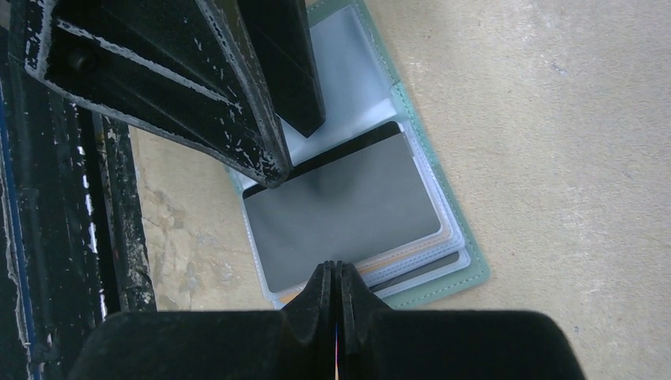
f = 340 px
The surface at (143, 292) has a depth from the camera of 21.3 centimetres.
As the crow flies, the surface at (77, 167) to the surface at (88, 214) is 3.2 centimetres.
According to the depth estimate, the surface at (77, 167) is 21.9 centimetres from the camera.
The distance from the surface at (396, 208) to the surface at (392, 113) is 4.7 centimetres.
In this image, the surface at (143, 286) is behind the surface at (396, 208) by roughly 4.8 centimetres.
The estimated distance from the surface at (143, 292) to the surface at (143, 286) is 0.4 centimetres.
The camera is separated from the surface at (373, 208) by 16.8 centimetres.
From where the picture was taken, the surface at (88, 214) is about 21.8 centimetres away.
